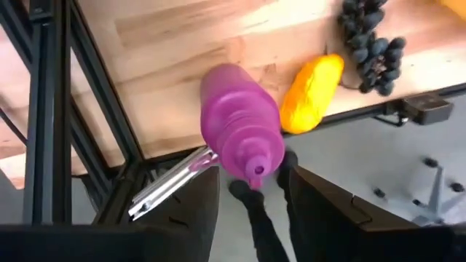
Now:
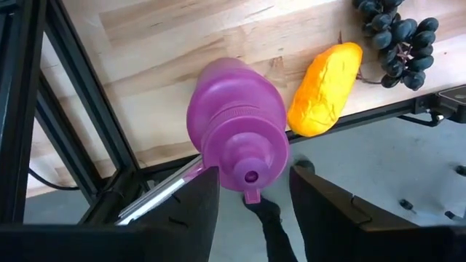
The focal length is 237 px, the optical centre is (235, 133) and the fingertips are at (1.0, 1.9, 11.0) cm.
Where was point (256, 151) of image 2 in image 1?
[261, 150]
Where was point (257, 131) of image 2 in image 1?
[263, 134]
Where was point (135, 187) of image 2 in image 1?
[142, 175]
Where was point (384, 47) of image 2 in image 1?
[361, 62]
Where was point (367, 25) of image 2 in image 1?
[348, 41]
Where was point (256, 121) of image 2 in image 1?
[262, 127]
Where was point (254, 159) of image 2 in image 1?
[260, 157]
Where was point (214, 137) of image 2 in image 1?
[229, 141]
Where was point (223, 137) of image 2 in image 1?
[235, 141]
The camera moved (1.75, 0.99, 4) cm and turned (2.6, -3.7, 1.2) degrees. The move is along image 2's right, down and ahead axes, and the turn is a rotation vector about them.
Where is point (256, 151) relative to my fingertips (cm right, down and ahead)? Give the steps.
In image 1: (261, 150)
Lens distortion: small
Corrected for the turn = (261, 150) rotated by (-2.6, 3.7, -1.2) degrees = (277, 160)
Parallax in x = 277 - 256 = 21 px
Pixels from centre = 277 - 235 = 42 px
Depth = (focal length * move right - pixels from centre * move ahead) / parallax = (237 * 1.75 - 42 * 4) / 21 = (414.75 - 168) / 21 = 246.75 / 21 = 11.8 cm
Right of the camera = (x - centre x) * depth / focal length = (256 - 235) * 11.8 / 237 = 1.0 cm
Down from the camera = (y - centre y) * depth / focal length = (151 - 133) * 11.8 / 237 = 0.9 cm
Offset = (right, down, depth) - fingertips = (1.0, 0.9, 11.8) - (1.0, 1.9, 11.0) = (0.0, -1.0, 0.8) cm
If I closed now, would that point be between the fingertips? maybe
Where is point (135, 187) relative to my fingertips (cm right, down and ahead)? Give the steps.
In image 1: (142, 175)
Lens distortion: small
Corrected for the turn = (142, 175) rotated by (-2.6, 3.7, -1.2) degrees = (159, 187)
Parallax in x = 159 - 135 = 24 px
Pixels from centre = 159 - 235 = -76 px
Depth = (focal length * move right - pixels from centre * move ahead) / parallax = (237 * 1.75 - (-76) * 4) / 24 = (414.75 - (-304)) / 24 = 718.75 / 24 = 29.9 cm
Right of the camera = (x - centre x) * depth / focal length = (135 - 235) * 29.9 / 237 = -12.6 cm
Down from the camera = (y - centre y) * depth / focal length = (187 - 133) * 29.9 / 237 = 6.8 cm
Offset = (right, down, depth) - fingertips = (-12.6, 6.8, 29.9) - (1.0, 1.9, 11.0) = (-13.6, 4.9, 18.9) cm
If I closed now, would that point be between the fingertips? no
